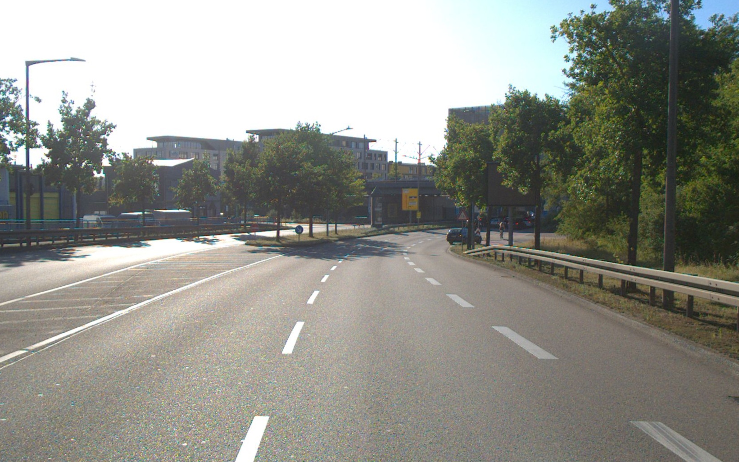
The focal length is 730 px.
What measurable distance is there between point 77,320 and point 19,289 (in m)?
5.87

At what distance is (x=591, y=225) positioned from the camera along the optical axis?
198ft

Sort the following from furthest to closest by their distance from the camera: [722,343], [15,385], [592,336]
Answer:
[592,336]
[722,343]
[15,385]

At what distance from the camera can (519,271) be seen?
1019 inches

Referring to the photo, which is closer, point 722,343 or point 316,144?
point 722,343

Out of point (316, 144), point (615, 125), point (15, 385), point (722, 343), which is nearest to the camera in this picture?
point (15, 385)

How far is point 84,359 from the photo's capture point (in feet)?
27.7

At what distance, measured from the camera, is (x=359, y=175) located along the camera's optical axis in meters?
75.2

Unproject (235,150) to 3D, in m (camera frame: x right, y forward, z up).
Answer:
(-14.61, 79.01, 8.32)

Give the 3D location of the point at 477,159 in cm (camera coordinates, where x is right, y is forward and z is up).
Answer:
(603, 4052, 377)

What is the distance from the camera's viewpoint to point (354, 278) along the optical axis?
22.6m

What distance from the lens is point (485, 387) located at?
7159 millimetres

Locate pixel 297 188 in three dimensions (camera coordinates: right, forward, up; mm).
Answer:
(-5234, 52962, 2957)

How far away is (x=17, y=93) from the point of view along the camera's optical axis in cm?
2900

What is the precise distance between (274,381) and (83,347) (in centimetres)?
324

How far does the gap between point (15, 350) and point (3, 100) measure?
23.3 metres

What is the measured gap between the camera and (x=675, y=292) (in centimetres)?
1394

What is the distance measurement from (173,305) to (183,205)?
53.7 metres

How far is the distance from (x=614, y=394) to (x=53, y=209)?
69.7 meters

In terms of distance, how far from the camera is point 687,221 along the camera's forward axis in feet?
89.0

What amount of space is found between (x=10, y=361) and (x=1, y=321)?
11.6ft

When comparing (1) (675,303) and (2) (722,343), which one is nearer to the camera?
(2) (722,343)

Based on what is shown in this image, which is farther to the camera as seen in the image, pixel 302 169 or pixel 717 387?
pixel 302 169
